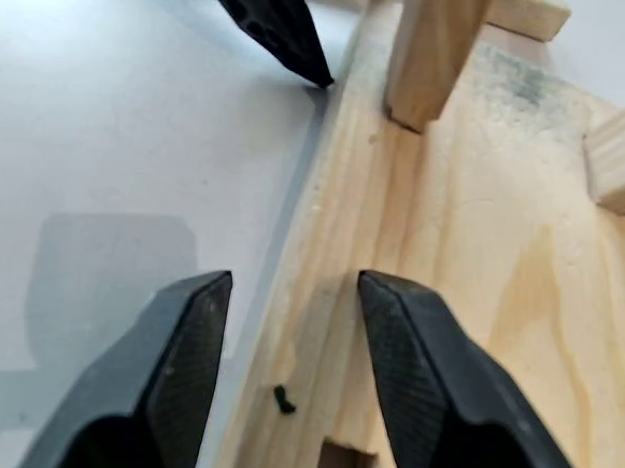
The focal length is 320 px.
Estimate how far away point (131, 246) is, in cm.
10.8
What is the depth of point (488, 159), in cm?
12.8
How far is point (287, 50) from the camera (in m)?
0.130
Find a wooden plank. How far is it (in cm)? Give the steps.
Location: (439, 27)
Edge pixels: (395, 41), (461, 66)
Span in pixels = sqrt((461 - 395)**2 + (66 - 41)**2) = 71 px
True span ~ 2.3 cm
Depth = focal length * true span / span in pixels = 320 * 2.3 / 71 = 10.4 cm
